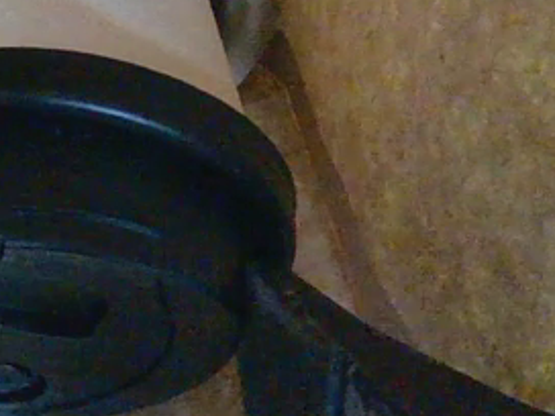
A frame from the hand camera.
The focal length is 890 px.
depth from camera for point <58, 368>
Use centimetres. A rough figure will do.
14

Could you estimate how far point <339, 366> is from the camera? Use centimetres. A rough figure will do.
10

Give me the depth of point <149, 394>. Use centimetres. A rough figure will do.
15

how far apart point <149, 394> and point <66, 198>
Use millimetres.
45

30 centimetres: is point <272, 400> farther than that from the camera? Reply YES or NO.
NO

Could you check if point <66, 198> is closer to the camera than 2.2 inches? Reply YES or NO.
NO

